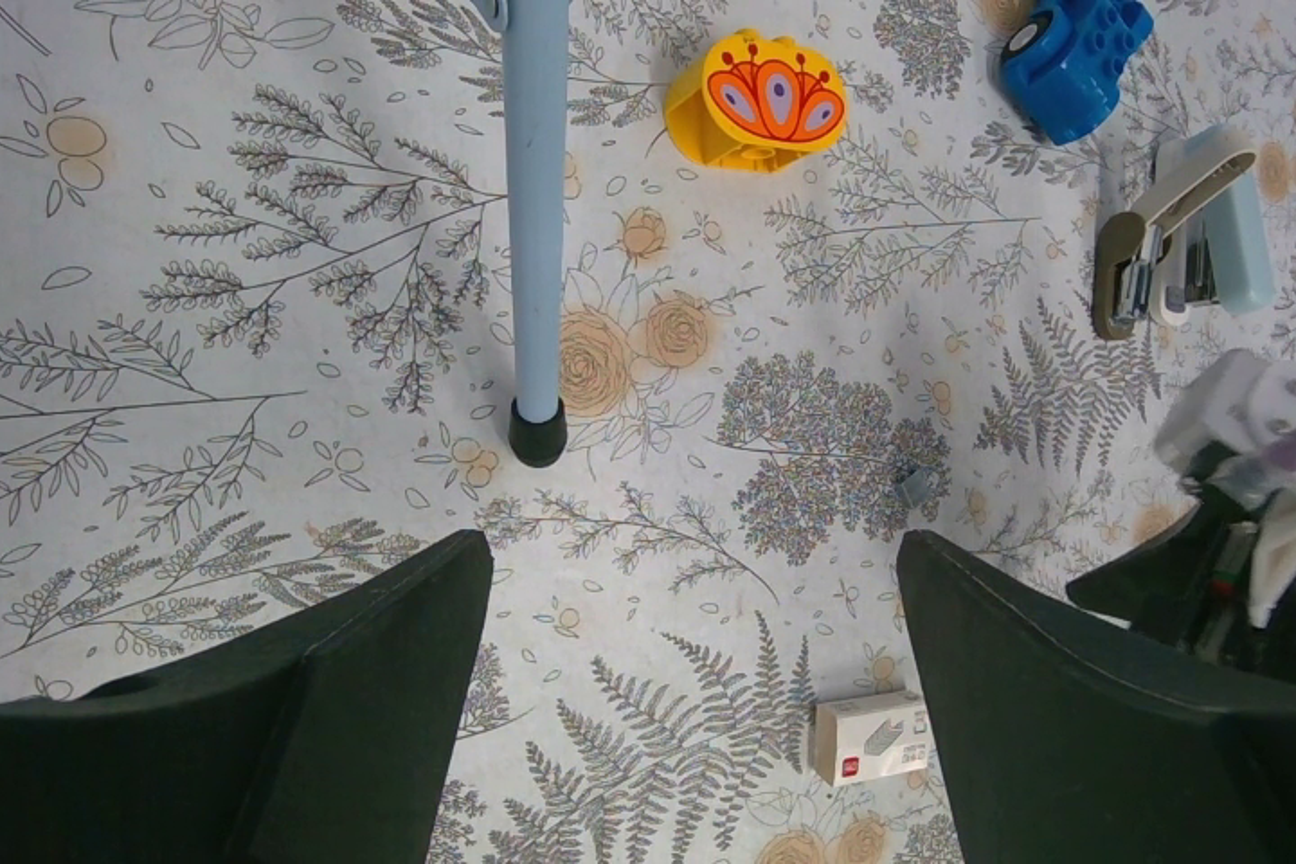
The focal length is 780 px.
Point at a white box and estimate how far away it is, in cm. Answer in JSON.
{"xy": [872, 738], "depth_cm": 33.5}
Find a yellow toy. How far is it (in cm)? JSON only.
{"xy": [755, 99], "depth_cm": 27.9}
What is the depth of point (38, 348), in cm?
20.9
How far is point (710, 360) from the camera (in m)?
0.309
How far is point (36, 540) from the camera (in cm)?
21.1
